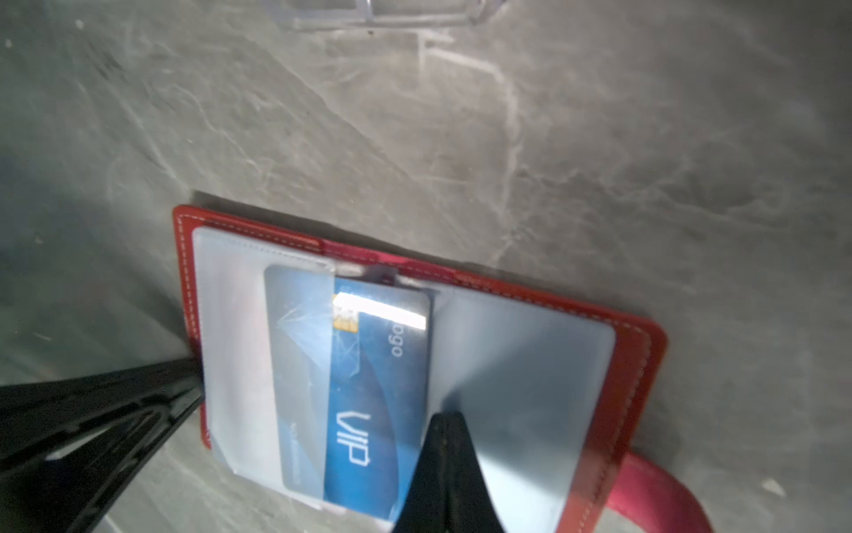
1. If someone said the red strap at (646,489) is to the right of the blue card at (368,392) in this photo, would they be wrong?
No
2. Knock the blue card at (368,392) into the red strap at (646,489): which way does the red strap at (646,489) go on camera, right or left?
Right
